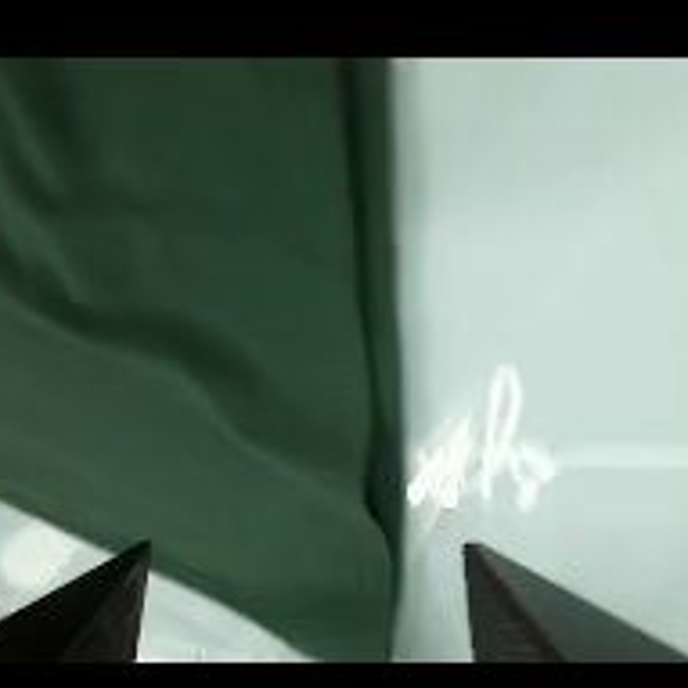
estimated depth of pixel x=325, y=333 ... 0.258 m
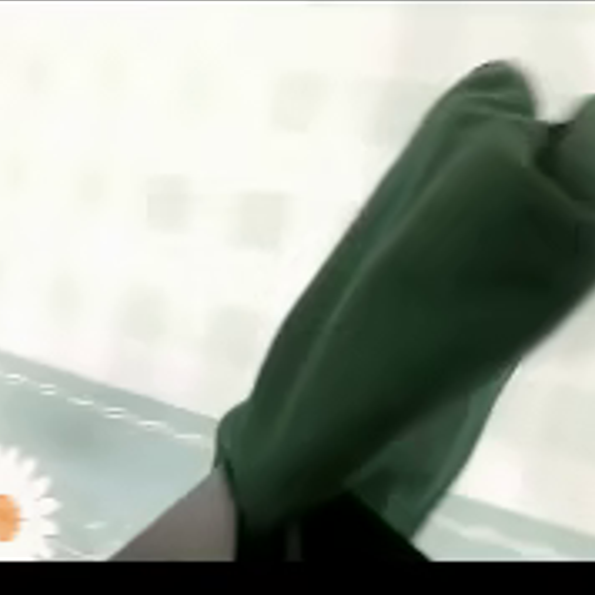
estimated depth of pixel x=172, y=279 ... 0.548 m
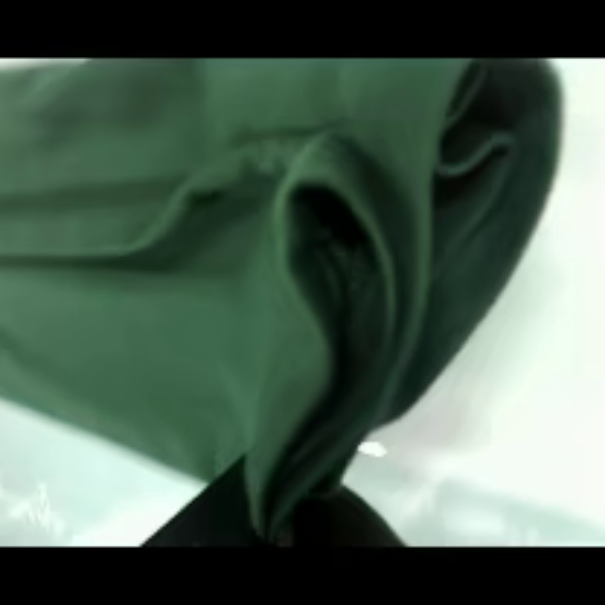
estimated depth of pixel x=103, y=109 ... 0.247 m
